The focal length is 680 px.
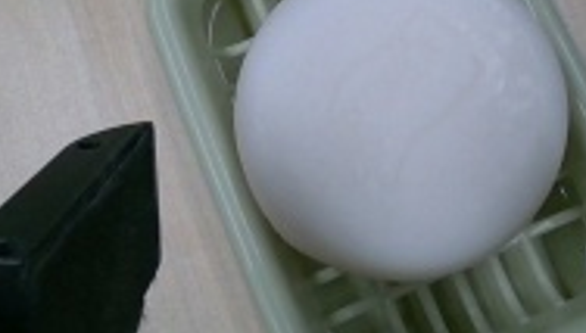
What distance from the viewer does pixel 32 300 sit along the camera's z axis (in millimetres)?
65

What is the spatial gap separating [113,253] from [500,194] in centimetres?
7.2

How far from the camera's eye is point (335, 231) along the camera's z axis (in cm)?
12.5

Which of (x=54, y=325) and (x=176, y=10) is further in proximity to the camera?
(x=176, y=10)

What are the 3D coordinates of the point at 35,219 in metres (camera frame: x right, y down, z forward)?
(-0.026, 0.005, 0.071)

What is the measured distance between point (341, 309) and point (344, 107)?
0.177ft

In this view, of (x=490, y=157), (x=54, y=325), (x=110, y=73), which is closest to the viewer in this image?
(x=54, y=325)

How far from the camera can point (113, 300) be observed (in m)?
0.081

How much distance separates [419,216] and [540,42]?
0.133 ft

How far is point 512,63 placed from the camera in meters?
0.123

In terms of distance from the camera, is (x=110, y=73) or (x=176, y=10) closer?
(x=176, y=10)

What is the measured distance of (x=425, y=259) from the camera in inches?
4.84

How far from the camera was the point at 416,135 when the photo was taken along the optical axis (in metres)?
0.123

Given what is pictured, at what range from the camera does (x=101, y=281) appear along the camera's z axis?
0.257 ft

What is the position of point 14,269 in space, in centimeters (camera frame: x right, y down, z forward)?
(-2.5, 0.9, 6.4)

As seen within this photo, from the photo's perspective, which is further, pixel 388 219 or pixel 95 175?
pixel 388 219

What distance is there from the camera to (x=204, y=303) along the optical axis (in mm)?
179

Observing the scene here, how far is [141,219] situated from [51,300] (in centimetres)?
2.1

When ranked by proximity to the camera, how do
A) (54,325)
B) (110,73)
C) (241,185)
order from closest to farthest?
(54,325) < (241,185) < (110,73)

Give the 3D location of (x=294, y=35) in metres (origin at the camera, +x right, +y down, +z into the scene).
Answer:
(0.000, -0.025, 0.129)

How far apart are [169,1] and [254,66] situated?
0.116 ft

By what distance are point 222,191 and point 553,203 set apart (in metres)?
0.077

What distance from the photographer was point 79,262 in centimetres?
7.3
